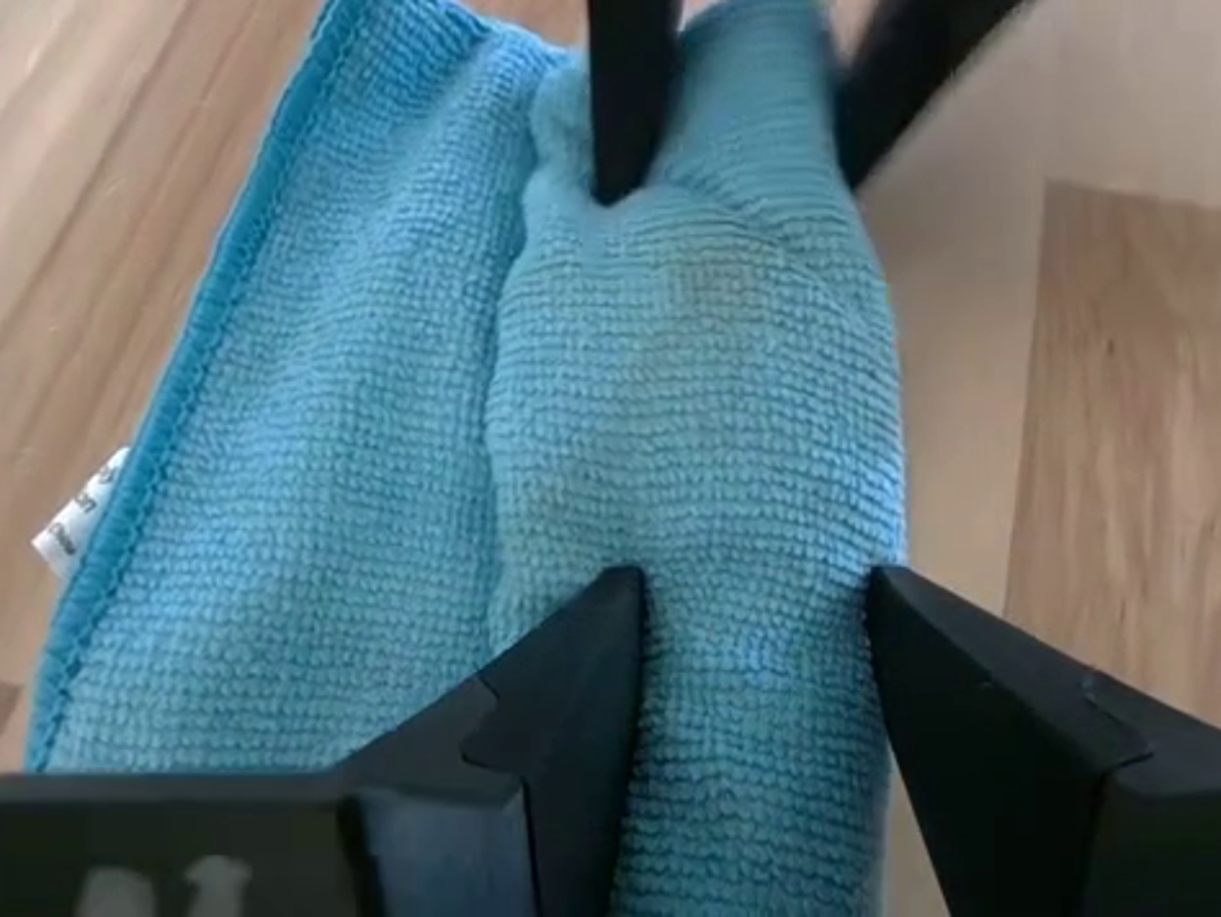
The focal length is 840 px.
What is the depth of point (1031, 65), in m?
0.147
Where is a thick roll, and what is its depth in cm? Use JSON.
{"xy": [704, 377], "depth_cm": 11.4}
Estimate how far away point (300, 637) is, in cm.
11.9
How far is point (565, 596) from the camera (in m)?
0.110
